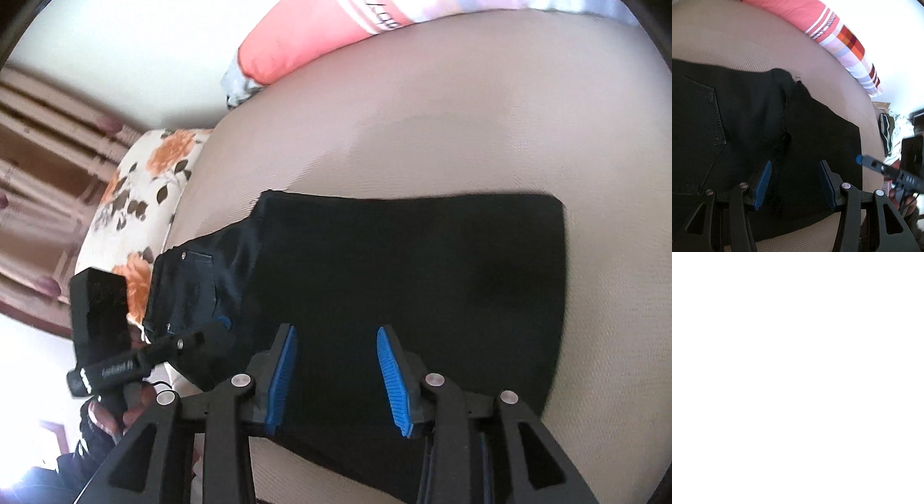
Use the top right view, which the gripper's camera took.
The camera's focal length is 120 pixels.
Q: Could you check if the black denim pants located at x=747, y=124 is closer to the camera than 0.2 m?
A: yes
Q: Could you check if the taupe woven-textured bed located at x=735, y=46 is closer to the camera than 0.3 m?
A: yes
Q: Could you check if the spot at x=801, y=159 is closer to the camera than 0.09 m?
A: no
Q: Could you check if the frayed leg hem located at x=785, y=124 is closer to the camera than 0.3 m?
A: yes
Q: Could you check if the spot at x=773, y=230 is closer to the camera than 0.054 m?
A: no
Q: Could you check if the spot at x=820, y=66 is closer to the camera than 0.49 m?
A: yes
